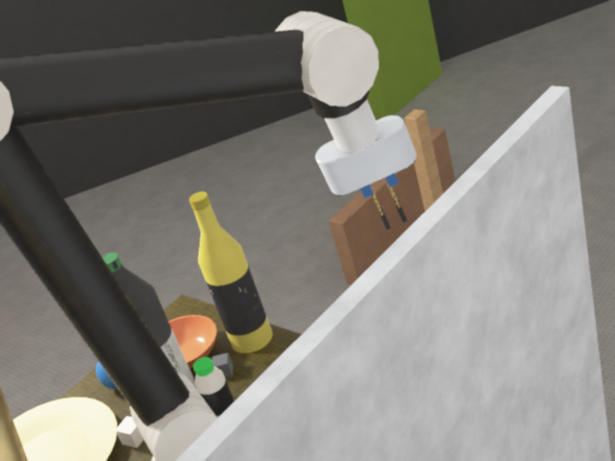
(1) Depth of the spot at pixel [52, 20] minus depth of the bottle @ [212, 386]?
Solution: Depth-wise, the spot at pixel [52, 20] exceeds the bottle @ [212, 386] by 7.4 feet.
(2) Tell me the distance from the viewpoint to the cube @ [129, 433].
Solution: The cube @ [129, 433] is at a depth of 4.6 feet.
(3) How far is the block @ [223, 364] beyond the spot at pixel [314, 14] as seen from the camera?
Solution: The distance from the camera to the block @ [223, 364] exceeds that to the spot at pixel [314, 14] by 1.1 feet.
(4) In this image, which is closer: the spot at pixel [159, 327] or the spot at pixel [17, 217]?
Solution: When the spot at pixel [159, 327] and the spot at pixel [17, 217] are compared by distance to the camera, the closer is the spot at pixel [17, 217].
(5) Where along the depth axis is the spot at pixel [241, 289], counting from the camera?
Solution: The spot at pixel [241, 289] lies at roughly 4.8 feet from the camera.
